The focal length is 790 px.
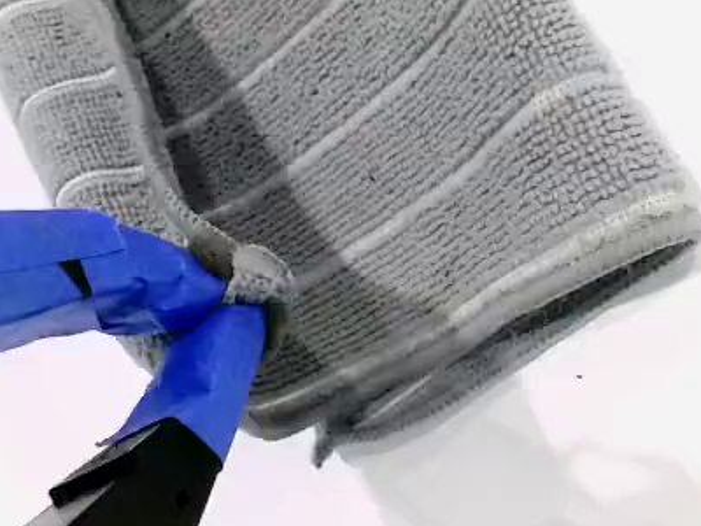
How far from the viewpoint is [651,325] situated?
0.534ft

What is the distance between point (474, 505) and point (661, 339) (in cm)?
6.1

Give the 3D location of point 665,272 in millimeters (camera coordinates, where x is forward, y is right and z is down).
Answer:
(159, 61, 2)

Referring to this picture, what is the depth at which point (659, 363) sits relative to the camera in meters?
0.163

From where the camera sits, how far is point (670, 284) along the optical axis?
0.159 meters

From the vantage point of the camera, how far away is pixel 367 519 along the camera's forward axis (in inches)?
8.30

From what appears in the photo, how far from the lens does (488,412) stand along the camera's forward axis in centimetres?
18.5

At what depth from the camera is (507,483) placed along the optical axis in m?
0.186

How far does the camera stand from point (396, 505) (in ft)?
0.671

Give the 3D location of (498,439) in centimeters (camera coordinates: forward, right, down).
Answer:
(18.5, 3.4, 4.0)

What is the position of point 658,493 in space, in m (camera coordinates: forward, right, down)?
(0.168, 0.062, 0.047)

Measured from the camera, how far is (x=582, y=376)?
0.564 ft

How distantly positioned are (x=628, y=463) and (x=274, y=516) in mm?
103

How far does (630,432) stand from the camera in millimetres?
169
